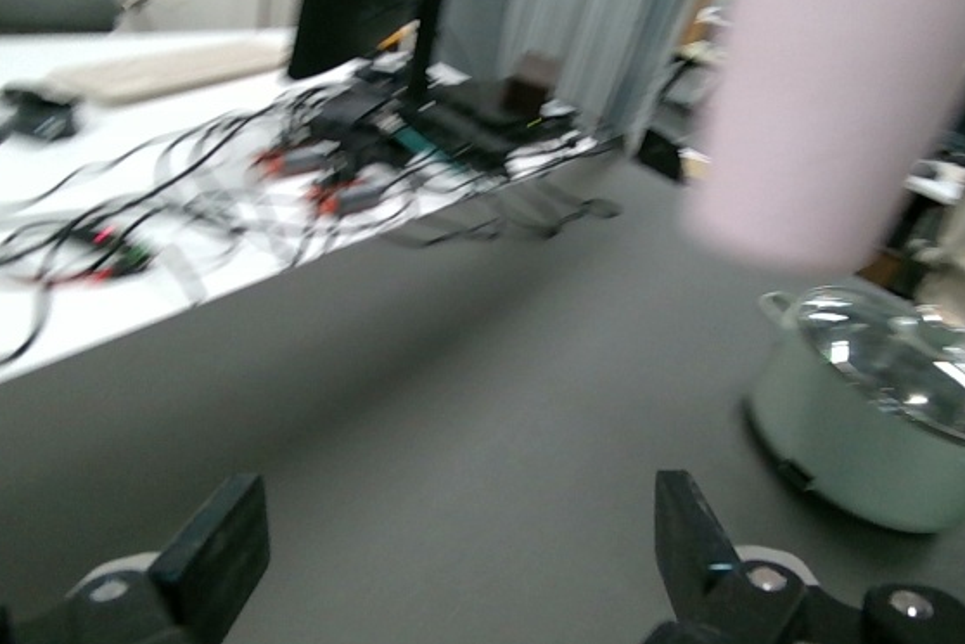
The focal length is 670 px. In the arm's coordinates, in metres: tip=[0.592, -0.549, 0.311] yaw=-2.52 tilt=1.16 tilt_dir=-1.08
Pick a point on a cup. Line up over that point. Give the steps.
Cup: at (829, 99)
Going straight down, the gripper lands: below the picture
Error right in the picture ≈ 0.088 m
Error up in the picture ≈ 0.096 m
Picture right, in the arm's axes = (cos(yaw), sin(yaw)) = (cos(-2.52), sin(-2.52)) = (-0.813, -0.582)
Picture up, in the arm's axes = (-sin(yaw), cos(yaw)) = (0.582, -0.813)
Move = error right · picture right + error up · picture up = 0.088 · (-0.813, -0.582) + 0.096 · (0.582, -0.813) = (-0.016, -0.129) m
New position = tip + move = (0.592, -0.549) + (-0.016, -0.129) = (0.576, -0.678) m
Length of the move = √((-0.016)² + (-0.129)²) = 0.130 m
Lined up before the move (within 0.02 m)? 0.130 ≥ 0.02, so no
